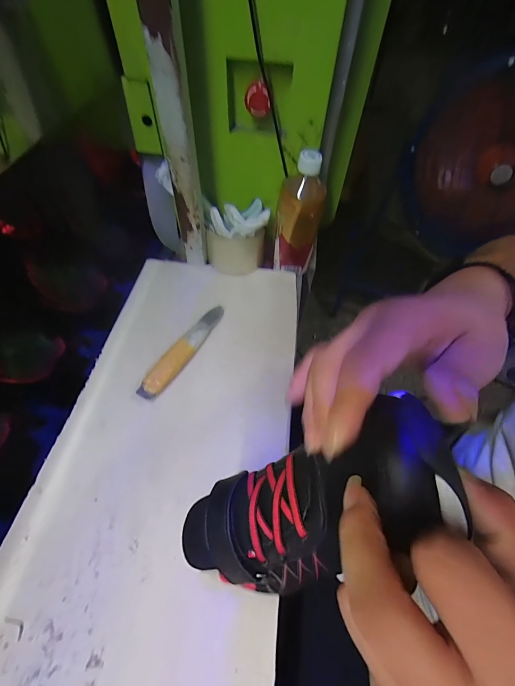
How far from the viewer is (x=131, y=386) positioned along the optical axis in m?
0.388

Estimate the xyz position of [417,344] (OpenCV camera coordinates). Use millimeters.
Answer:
(80, 1, 157)

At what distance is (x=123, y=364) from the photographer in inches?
16.13

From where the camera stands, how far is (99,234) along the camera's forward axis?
1.748 feet

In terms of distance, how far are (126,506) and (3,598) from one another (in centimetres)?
11.5

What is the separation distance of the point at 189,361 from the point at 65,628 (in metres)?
0.271

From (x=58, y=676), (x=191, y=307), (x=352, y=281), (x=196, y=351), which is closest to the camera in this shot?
(x=58, y=676)

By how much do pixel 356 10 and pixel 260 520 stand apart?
17.46 inches

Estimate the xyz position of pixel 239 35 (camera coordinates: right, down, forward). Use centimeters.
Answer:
(-2.0, -33.8, 34.3)

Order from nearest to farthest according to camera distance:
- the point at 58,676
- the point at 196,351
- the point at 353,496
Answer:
the point at 353,496 → the point at 58,676 → the point at 196,351

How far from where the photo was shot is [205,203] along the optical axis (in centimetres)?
49.2

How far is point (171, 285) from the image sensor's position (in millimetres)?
485

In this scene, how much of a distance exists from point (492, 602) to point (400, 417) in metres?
0.077

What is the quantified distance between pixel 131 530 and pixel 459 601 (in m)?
0.301

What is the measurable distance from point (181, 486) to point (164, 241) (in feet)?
1.295

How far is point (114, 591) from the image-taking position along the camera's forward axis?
0.284 m

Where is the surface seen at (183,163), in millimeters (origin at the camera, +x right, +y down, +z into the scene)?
(-92, -224, 390)

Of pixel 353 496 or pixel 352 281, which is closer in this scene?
pixel 353 496

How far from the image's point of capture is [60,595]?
279mm

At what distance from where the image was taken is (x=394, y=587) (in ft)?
0.354

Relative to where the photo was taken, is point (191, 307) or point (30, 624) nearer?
point (30, 624)

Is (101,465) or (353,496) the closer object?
(353,496)

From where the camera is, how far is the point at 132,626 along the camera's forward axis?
272 millimetres
